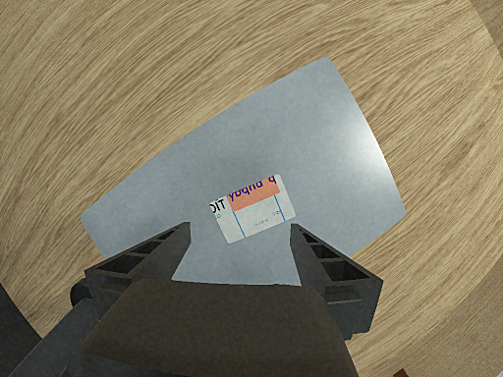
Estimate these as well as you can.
- the spot at pixel 212,236 depth (from camera) (metres): 0.280
- forward gap from the fingertips along the gripper's axis to the card at 252,209 (metres): 0.110
- the spot at pixel 135,48 offset above or below gripper aim (wrist camera) (metres; positive means up): 0.189
- the spot at pixel 157,0 alignment move from the tool axis (metres; positive means left and up): 0.116, 0.261
- sideways and up-down fingertip shift to the spot at pixel 212,236 (metres; positive means left and up): 0.039, -0.044
- fingertip-to-card at 252,209 lateral offset (metres; count left as positive): -0.008
- left/right shift for the spot at pixel 135,48 (metres; positive means left): 0.139
